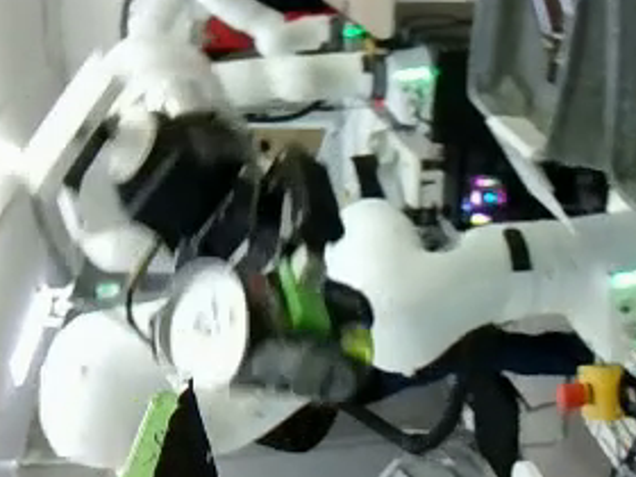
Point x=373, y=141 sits 6.9 ft from the camera.
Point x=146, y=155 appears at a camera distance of 1.5 ft.
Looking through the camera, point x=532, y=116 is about 2.6 ft away.
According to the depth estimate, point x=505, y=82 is 2.7 ft from the camera.
